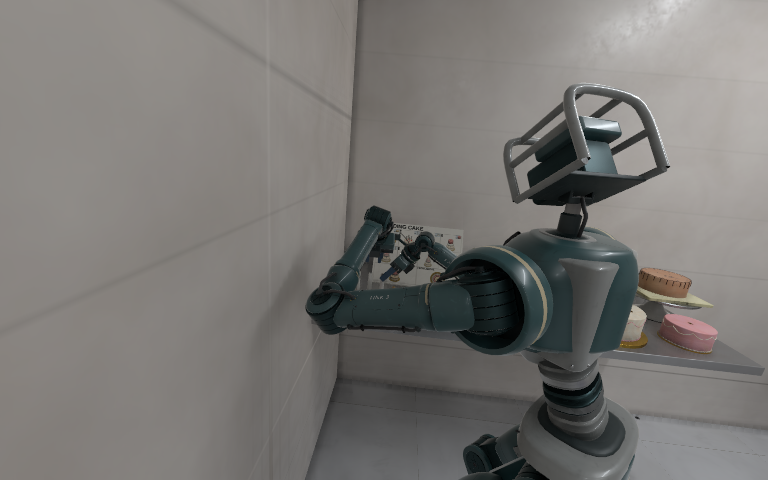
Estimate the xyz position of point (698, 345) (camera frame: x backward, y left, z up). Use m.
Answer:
(-1.140, -1.128, -0.378)

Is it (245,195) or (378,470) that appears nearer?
(245,195)

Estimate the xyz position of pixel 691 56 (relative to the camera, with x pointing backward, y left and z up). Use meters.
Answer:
(-1.398, -1.351, 0.806)

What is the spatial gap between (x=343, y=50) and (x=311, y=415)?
149.5cm

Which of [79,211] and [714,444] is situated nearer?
[79,211]

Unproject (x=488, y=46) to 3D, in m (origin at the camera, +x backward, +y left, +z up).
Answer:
(-1.440, -0.473, 0.877)

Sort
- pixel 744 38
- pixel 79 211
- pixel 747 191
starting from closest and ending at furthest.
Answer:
pixel 79 211, pixel 744 38, pixel 747 191

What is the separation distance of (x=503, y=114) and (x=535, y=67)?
23.5 centimetres

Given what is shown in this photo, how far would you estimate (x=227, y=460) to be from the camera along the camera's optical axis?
2.038ft

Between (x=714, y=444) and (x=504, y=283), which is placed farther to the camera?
(x=714, y=444)

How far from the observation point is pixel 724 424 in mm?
1857

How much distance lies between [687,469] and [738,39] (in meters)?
1.991

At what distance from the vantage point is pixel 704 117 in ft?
4.774

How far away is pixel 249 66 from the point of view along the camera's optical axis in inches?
21.72

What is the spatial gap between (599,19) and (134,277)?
6.180ft

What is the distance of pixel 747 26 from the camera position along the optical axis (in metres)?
1.356

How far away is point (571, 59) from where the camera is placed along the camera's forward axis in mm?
1432

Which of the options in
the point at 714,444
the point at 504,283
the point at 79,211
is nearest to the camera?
the point at 79,211

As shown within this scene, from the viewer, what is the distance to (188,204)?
43.0cm

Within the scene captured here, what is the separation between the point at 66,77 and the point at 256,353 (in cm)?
59.0

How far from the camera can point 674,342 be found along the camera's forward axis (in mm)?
1182

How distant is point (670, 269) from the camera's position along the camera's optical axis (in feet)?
5.397

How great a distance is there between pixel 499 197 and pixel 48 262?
1616 millimetres
